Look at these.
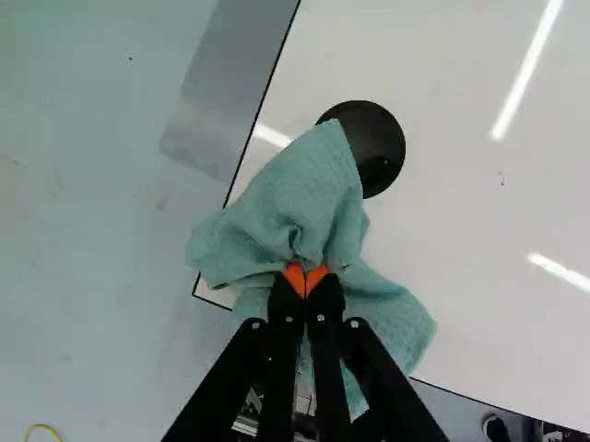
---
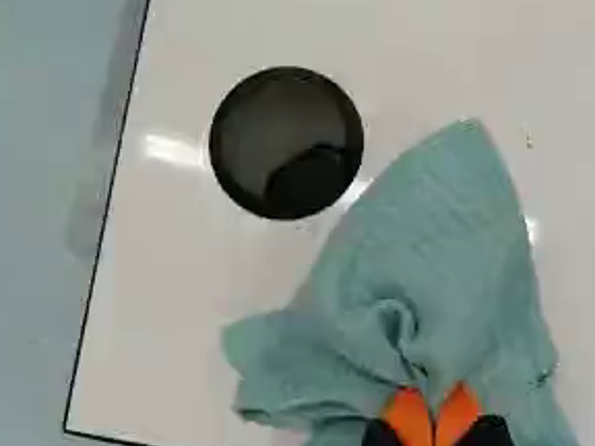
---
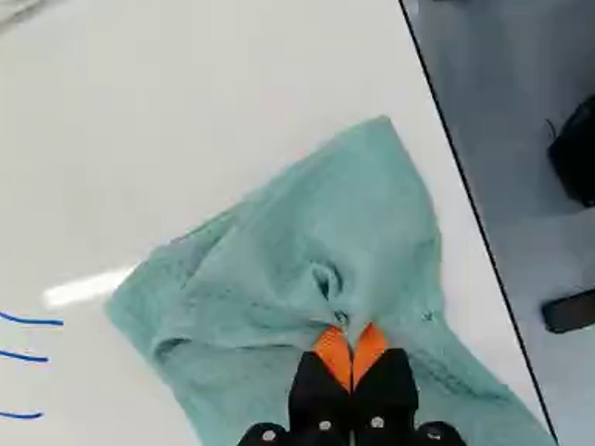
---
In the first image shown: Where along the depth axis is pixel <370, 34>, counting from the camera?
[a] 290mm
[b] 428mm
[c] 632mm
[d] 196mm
d
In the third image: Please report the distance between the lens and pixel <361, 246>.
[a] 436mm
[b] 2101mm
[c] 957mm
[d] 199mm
d
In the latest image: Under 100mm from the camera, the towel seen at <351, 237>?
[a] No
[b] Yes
a
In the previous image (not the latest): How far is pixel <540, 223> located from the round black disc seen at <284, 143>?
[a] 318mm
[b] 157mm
b
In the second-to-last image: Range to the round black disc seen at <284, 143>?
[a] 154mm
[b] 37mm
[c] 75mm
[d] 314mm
d
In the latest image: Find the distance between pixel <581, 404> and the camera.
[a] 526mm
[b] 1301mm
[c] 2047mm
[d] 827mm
d
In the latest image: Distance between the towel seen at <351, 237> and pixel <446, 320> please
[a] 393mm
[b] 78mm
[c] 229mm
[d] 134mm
b
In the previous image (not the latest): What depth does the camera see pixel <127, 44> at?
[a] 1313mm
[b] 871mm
a
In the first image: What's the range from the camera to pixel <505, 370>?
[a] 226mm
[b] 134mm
a
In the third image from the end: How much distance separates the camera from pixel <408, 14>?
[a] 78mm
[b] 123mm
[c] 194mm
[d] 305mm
c
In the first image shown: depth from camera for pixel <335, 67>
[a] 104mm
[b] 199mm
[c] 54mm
b
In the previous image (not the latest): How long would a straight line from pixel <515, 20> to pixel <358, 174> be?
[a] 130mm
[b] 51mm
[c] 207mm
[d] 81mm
a
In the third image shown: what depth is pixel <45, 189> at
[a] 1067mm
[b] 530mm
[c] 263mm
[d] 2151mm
c
